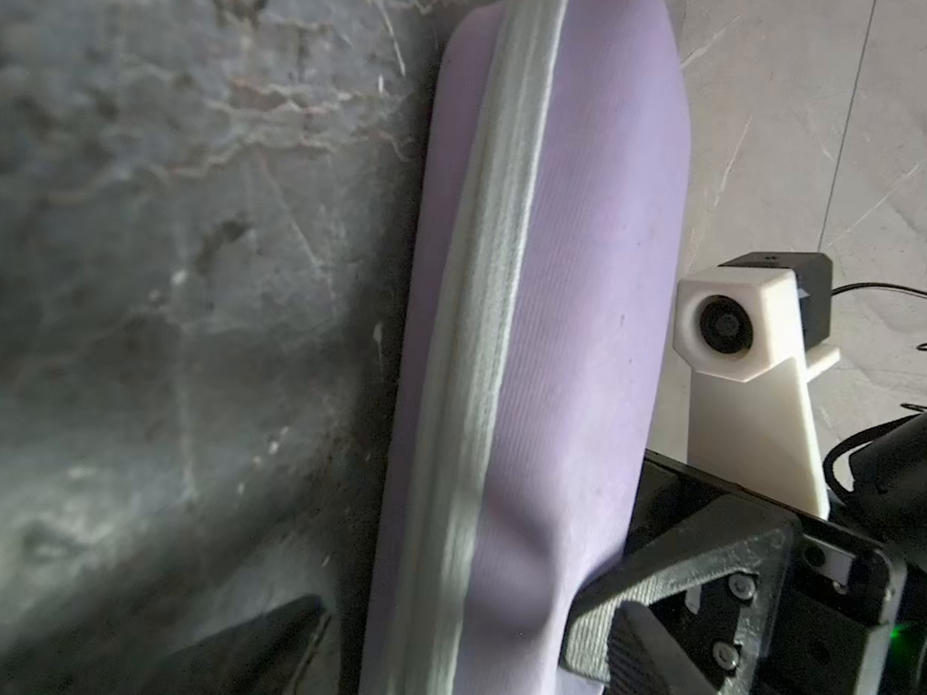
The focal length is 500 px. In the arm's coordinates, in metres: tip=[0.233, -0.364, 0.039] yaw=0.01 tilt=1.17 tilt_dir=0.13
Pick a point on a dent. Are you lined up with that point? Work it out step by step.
Dent: pixel (521, 573)
Spot straight below the gripper: (357, 596)
Gap right in the image ≈ -0.003 m
Gap up in the image ≈ 0.021 m
Image right, in the arm's axes = (cos(yaw), sin(yaw)) = (cos(0.01), sin(0.01)) = (1.000, 0.010)
Image up, in the arm's axes = (-sin(yaw), cos(yaw)) = (-0.010, 1.000)
Move = gap right · image right + gap up · image up = -0.003 · (1.000, 0.010) + 0.021 · (-0.010, 1.000) = (-0.003, 0.021) m
New position = tip + move = (0.233, -0.364) + (-0.003, 0.021) = (0.230, -0.343) m
Distance to move = √((-0.003)² + 0.021²) = 0.021 m
Lined up (within 0.02 m)? 0.021 ≥ 0.02, so no
